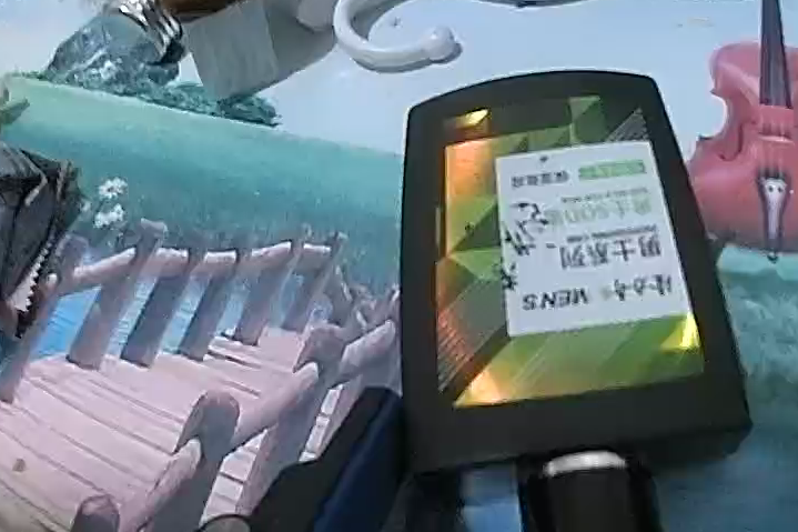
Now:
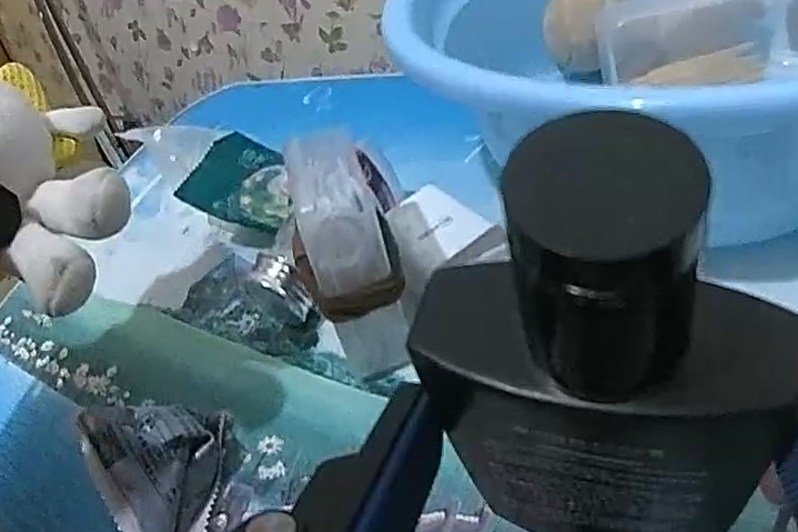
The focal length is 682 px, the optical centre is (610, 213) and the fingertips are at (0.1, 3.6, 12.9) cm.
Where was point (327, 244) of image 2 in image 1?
out of view
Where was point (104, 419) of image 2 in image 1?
out of view
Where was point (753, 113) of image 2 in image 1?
out of view
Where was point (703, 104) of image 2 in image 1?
out of view
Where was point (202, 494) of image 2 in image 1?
[31, 249]
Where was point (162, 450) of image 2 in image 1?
out of view
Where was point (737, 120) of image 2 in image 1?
out of view
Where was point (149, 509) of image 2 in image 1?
out of view
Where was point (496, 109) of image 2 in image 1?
out of view
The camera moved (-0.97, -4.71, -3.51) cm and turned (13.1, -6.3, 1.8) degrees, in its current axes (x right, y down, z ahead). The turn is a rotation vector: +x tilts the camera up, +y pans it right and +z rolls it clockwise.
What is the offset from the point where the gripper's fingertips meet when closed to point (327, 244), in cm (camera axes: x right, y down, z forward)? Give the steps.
Same point in image 1: out of view, so can't triangulate
Depth by eye: about 19.7 cm
Right of the camera: about -8.7 cm
Down from the camera: about 1.0 cm
Offset = (right, down, depth) - fingertips = (-8.7, 1.0, 19.7) - (0.1, 3.6, 12.9) = (-8.8, -2.6, 6.8) cm
Is that point where the fingertips would close? no
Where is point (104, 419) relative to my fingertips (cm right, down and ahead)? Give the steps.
Same point in image 1: out of view, so can't triangulate
Depth by eye: about 17.1 cm
Right of the camera: about -16.6 cm
Down from the camera: about 6.8 cm
Offset = (right, down, depth) - fingertips = (-16.6, 6.8, 17.1) - (0.1, 3.6, 12.9) = (-16.7, 3.2, 4.2) cm
Is that point where the fingertips would close? no
